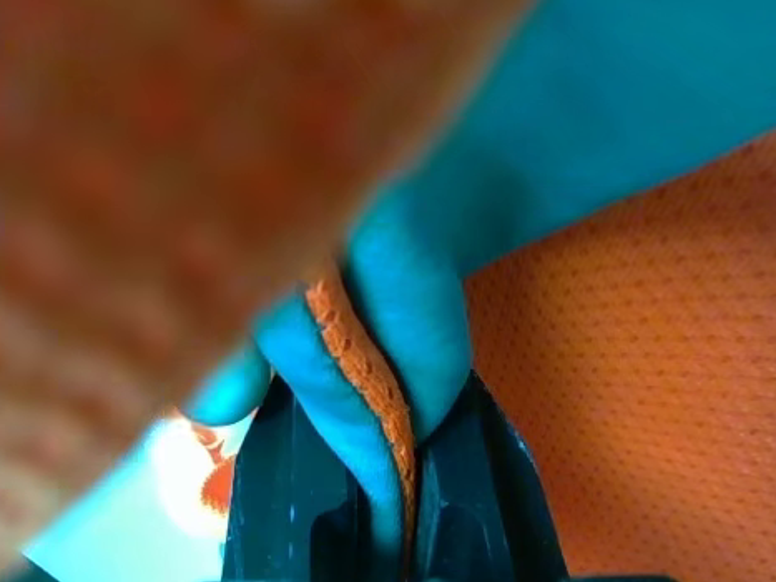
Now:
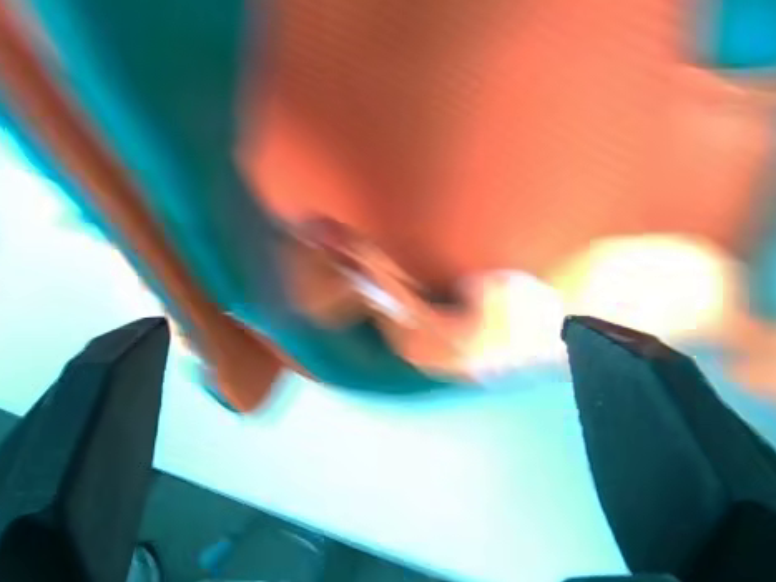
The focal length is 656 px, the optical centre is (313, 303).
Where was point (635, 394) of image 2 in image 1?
on the gripper
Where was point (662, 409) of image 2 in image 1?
on the gripper
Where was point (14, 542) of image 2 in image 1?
on the gripper
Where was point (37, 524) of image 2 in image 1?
on the gripper
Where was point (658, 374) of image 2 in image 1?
on the gripper
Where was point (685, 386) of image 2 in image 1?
on the gripper
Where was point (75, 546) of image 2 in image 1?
on the gripper
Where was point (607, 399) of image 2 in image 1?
on the gripper
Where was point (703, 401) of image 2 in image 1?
on the gripper
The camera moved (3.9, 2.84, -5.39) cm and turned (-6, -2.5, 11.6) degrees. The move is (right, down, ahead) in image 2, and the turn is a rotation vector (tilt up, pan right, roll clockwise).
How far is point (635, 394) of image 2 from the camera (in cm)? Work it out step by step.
Match in image 1: it moves with the camera, so can't triangulate
Depth ≈ 10.1 cm
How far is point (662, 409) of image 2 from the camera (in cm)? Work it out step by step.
Match in image 1: it moves with the camera, so can't triangulate
Depth ≈ 9.3 cm
